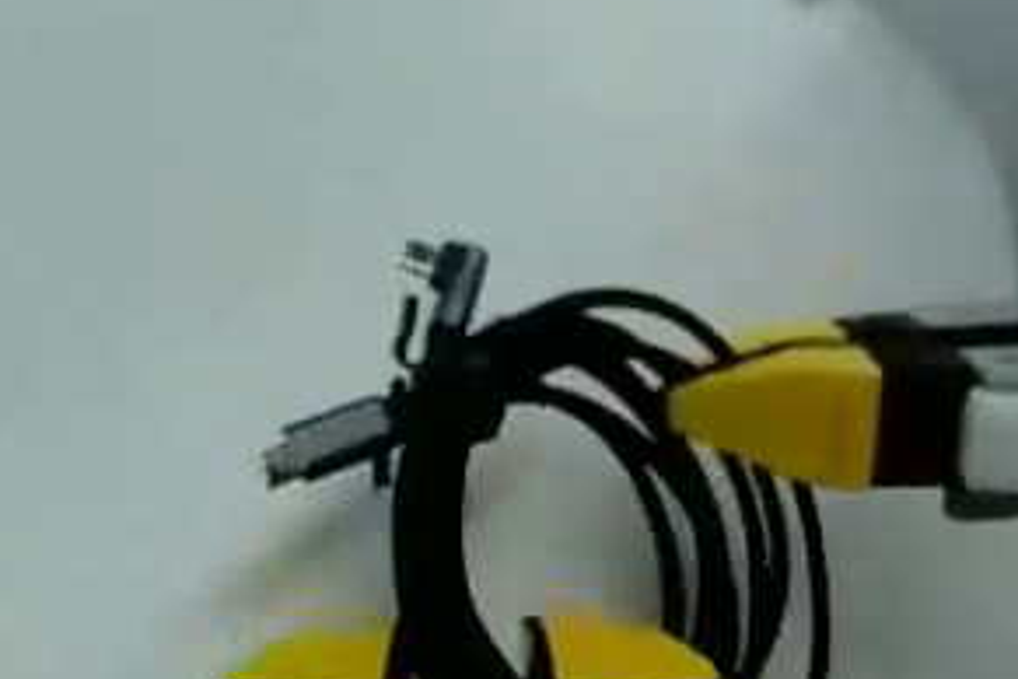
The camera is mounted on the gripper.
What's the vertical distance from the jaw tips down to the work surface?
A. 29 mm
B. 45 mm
A
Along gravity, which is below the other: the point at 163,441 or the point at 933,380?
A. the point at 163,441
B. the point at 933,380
A
